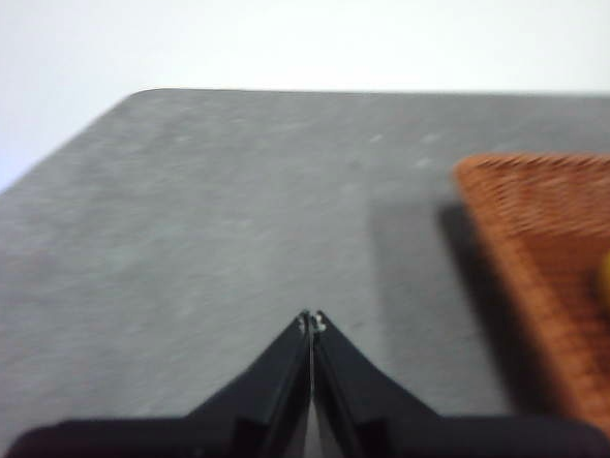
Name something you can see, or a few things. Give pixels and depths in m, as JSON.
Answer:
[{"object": "basket", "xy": [537, 242], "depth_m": 0.366}, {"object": "grey tabletop", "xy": [200, 220], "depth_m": 0.410}]

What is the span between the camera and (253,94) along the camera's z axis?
28.85 inches

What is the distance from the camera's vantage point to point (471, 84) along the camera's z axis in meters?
0.73

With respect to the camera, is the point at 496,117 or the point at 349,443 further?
the point at 496,117

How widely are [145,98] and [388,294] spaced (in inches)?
21.53

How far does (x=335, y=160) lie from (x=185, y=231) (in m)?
0.20

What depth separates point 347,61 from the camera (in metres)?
0.71

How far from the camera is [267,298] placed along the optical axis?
1.063 feet

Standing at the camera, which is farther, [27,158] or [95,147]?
[27,158]

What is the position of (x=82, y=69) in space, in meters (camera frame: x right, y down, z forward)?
(-0.338, -0.242, 0.723)

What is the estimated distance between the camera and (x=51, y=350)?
0.927 feet

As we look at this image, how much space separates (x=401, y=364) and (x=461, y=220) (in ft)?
0.59

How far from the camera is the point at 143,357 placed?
279 mm

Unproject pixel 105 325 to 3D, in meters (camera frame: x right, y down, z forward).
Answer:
(-0.127, 0.061, 0.302)

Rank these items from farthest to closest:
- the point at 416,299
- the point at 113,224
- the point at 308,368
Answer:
the point at 113,224
the point at 416,299
the point at 308,368

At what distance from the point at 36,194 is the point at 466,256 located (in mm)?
393

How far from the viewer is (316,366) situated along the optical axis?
109 millimetres

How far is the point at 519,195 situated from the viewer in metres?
0.37
